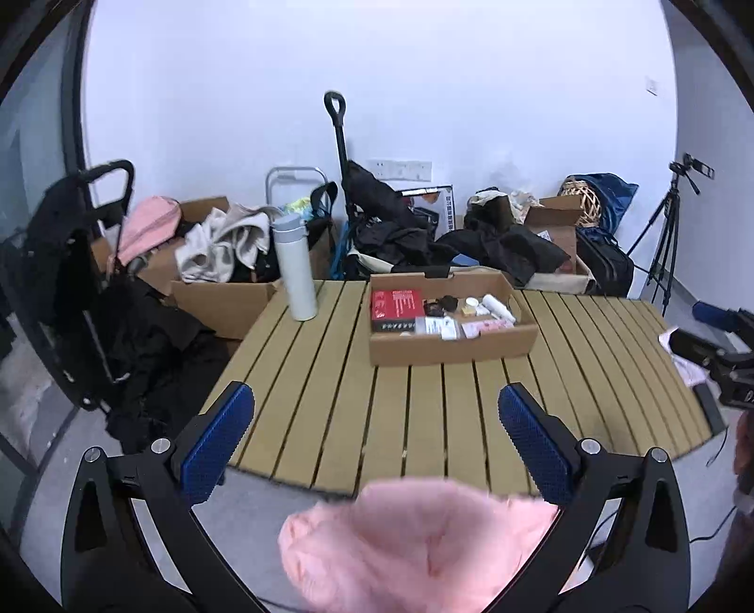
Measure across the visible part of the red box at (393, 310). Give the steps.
Real size: about 10.5 cm
Opposite edges: (371, 310), (423, 310)
Size in the image = 423 - 371 = 52 px
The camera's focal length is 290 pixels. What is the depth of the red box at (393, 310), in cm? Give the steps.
Distance from the camera = focal length * real size / size in the image = 290 * 10.5 / 52 = 58.6 cm
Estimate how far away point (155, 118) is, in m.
0.97
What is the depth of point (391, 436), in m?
0.39
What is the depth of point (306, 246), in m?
0.55
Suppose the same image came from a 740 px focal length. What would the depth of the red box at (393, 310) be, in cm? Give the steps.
Distance from the camera = focal length * real size / size in the image = 740 * 10.5 / 52 = 149.4 cm
